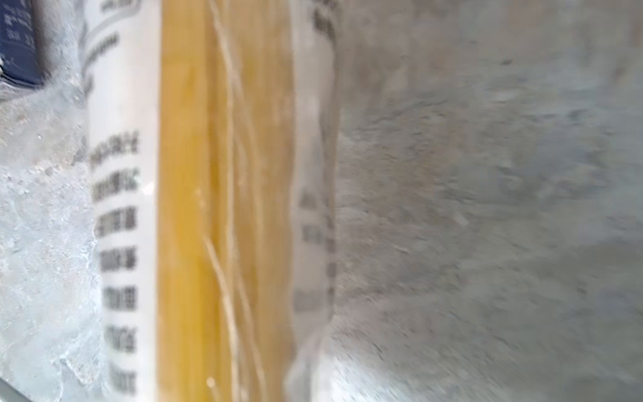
The point at column 530, row 350 is how far from the camera? Round it. Don't use digits. -> Twenty centimetres
Depth estimate for the point at column 575, row 207, please. Round it. Don't use digits. -> Twenty centimetres
Guess how far the point at column 163, row 79 is from the lens. Round it. Don't use digits. -> Seven centimetres
